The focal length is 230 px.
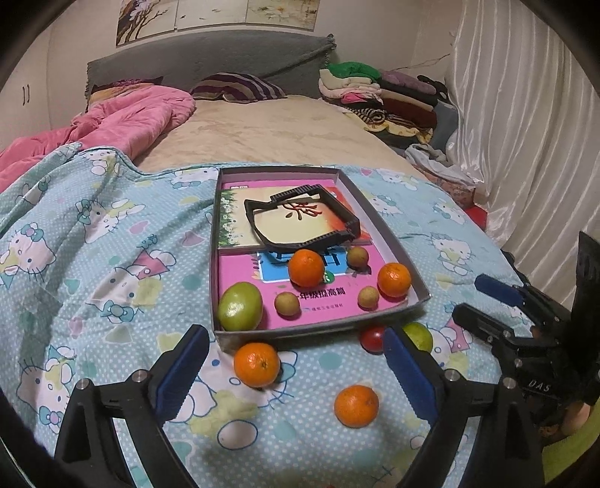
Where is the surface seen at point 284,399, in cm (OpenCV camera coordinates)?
(-1.2, 11.8, 17.3)

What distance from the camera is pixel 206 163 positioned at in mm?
430

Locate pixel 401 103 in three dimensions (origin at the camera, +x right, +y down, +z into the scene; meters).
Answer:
(0.760, -1.171, 1.271)

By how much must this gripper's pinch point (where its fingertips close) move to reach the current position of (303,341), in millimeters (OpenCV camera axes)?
(6, 42, 83)

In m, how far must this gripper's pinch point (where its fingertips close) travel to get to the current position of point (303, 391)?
0.09

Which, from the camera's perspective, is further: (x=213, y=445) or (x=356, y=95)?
(x=356, y=95)

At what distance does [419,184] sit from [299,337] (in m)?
0.50

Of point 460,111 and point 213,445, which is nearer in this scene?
point 213,445

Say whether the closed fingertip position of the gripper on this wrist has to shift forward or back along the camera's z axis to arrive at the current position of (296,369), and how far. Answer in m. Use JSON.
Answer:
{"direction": "forward", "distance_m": 0.063}

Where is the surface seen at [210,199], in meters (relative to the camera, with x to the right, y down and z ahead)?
(-0.139, -0.100, 0.340)

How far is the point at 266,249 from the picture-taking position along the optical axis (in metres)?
0.28

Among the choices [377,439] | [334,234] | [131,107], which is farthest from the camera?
[131,107]

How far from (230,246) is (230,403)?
0.573 feet

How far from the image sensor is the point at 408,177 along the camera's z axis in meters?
0.52

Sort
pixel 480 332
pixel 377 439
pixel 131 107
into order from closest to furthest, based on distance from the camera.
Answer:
pixel 480 332 → pixel 377 439 → pixel 131 107

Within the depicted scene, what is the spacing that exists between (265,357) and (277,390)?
3.7cm

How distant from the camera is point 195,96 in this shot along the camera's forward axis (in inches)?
44.96

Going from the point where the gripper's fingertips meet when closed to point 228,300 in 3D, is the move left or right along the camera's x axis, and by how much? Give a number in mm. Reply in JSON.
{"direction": "left", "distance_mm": 58}

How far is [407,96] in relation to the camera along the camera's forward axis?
1.27 metres

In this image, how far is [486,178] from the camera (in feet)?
3.67

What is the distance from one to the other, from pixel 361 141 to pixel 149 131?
0.70 meters

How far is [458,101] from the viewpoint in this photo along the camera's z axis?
1.13 m

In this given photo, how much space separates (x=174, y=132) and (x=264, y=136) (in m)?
0.34

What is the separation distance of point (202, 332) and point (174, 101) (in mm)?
1199

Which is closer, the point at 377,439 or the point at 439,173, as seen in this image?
the point at 377,439

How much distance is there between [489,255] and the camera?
0.35 meters

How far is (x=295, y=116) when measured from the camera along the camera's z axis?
86.3cm
